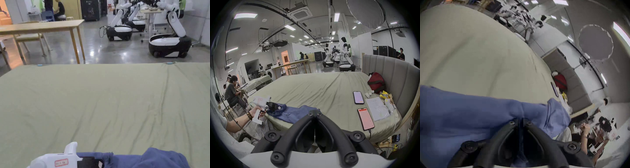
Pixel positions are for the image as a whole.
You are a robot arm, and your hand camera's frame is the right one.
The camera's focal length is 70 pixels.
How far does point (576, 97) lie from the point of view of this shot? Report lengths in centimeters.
That's 76.3 centimeters.

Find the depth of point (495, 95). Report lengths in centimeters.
Approximately 12.4 centimeters.

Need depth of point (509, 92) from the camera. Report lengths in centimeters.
16.3 centimeters or so.

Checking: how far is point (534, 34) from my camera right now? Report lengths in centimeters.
Somewhere near 302.8 centimeters.

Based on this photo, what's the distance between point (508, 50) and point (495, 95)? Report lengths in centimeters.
Around 24.4 centimeters, point to point.

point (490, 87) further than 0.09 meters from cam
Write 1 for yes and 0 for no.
1

